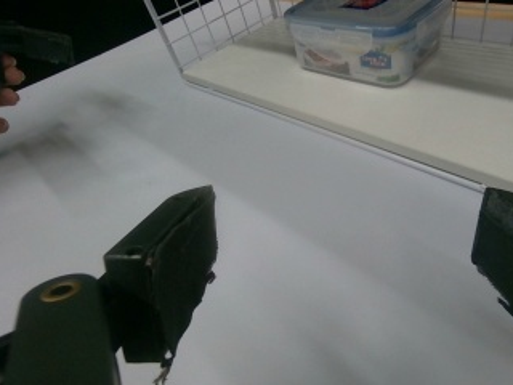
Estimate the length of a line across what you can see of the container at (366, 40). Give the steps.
Actual size ≈ 12.1 cm
Opposite edges: (295, 43), (438, 43)
Size in the image = 438 - 295 = 143 px
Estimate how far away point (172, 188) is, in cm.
26.6
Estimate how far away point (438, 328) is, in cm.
15.8
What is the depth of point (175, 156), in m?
0.296
